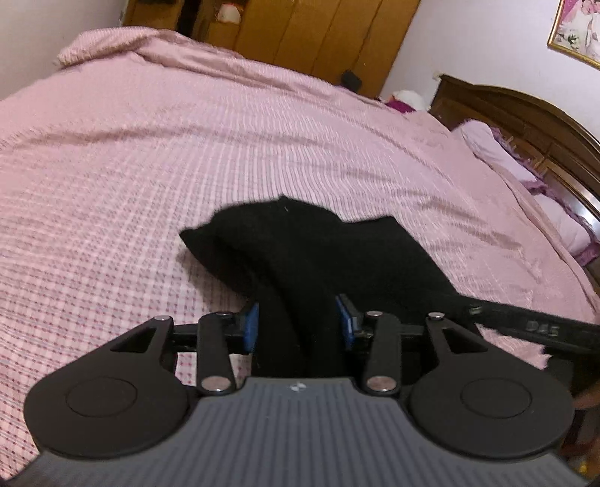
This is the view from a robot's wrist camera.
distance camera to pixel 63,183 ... 21.9 cm
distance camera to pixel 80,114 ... 33.4 cm
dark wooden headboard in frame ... True
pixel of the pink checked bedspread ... 149,157
